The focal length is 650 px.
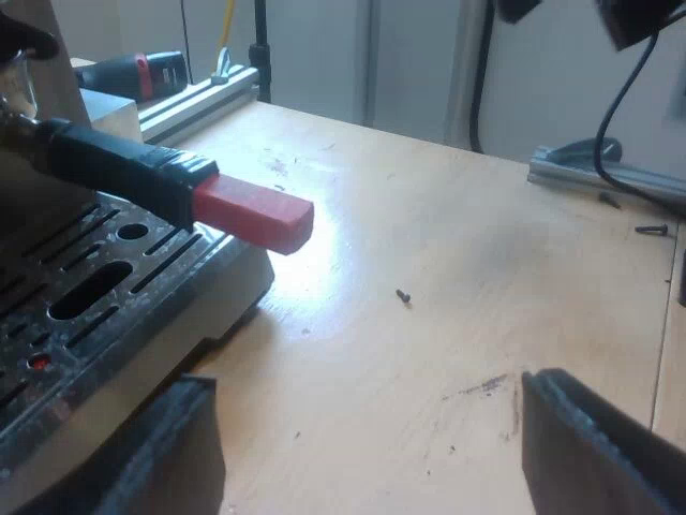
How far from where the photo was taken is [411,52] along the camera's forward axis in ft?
4.248

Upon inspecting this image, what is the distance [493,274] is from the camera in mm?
490

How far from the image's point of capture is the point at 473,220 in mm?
552

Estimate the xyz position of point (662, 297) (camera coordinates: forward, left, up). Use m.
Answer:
(0.476, -0.226, -0.017)

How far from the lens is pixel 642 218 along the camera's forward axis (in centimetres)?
56.8

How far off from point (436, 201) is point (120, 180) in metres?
0.345

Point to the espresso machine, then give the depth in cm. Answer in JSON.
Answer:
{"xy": [229, 283], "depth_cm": 39.9}

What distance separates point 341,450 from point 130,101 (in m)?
0.341

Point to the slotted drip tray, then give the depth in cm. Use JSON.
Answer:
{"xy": [97, 283], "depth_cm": 37.9}

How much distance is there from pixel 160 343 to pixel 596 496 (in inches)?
11.75

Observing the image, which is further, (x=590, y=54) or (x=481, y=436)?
(x=590, y=54)

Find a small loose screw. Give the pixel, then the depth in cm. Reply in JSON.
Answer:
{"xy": [403, 295], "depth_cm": 46.3}

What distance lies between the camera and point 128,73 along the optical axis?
2.298 feet

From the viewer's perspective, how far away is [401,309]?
0.451 m

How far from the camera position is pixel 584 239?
0.536m

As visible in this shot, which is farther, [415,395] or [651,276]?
[651,276]

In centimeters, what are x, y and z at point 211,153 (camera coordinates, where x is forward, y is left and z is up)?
(63.1, 13.5, 11.6)

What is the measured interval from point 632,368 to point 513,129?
0.890m

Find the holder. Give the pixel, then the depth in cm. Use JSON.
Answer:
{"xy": [117, 166], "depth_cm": 28.0}

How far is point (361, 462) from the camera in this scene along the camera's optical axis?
1.128ft

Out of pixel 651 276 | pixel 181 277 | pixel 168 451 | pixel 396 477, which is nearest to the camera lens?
pixel 168 451
